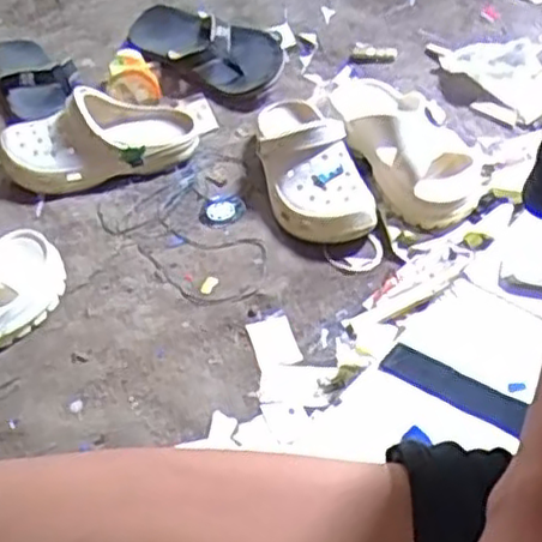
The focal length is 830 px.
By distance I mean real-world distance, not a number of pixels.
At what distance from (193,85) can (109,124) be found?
14.2 cm

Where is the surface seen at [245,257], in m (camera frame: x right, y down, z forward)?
(-0.028, -0.015, 0.913)

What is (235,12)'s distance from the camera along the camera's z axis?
1210 mm

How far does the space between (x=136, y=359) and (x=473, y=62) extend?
0.572 metres

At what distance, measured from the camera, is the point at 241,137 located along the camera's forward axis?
1.069 meters

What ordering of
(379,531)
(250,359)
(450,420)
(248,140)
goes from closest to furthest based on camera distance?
(379,531) < (450,420) < (250,359) < (248,140)

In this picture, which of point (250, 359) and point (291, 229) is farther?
point (291, 229)

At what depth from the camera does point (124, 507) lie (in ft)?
1.526

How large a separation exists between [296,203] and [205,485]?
0.477 m

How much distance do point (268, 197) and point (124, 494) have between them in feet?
1.848

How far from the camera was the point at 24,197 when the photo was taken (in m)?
1.016

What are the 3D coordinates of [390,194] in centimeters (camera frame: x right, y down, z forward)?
(13.3, -8.5, 93.4)

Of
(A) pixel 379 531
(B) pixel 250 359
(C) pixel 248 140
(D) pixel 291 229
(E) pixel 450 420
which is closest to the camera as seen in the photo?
(A) pixel 379 531

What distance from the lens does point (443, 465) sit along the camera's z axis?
0.494 m

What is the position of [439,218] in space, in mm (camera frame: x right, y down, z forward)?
(182, -56, 906)

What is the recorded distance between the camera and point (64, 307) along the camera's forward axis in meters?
0.886

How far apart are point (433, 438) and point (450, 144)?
390 mm

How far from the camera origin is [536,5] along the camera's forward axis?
1.181 meters

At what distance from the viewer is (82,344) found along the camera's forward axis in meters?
0.849

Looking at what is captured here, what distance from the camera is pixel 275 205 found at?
0.951 metres

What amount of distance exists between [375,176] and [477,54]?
0.879 feet

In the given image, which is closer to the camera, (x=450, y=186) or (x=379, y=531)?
(x=379, y=531)

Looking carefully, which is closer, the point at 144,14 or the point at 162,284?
the point at 162,284
